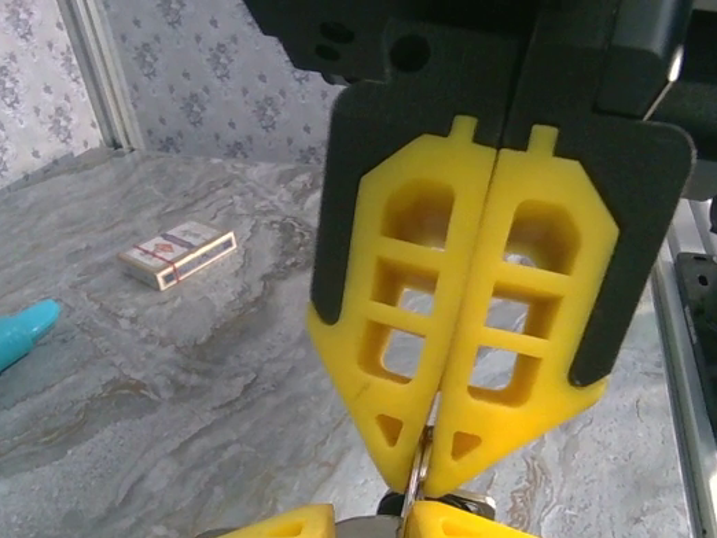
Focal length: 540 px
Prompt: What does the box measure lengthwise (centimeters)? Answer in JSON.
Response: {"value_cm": 8.6}

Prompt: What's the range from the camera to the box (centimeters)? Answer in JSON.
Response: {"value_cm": 47.3}

